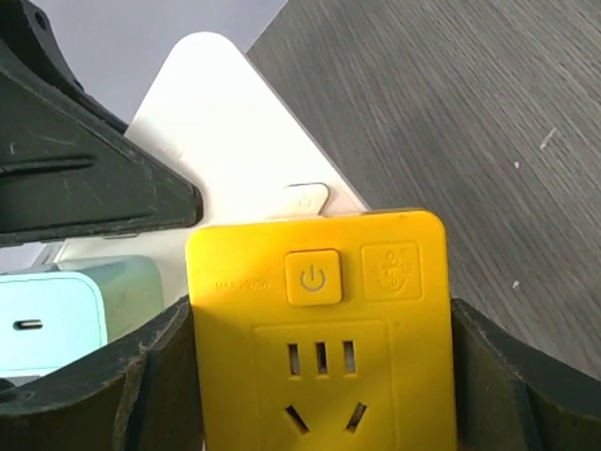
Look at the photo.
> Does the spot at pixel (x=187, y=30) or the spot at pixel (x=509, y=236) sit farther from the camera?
the spot at pixel (x=187, y=30)
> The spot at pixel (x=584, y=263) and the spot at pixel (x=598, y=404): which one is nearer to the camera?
the spot at pixel (x=598, y=404)
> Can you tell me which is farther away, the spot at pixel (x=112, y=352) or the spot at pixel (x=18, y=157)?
the spot at pixel (x=18, y=157)
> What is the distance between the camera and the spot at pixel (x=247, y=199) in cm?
about 17.9 centimeters
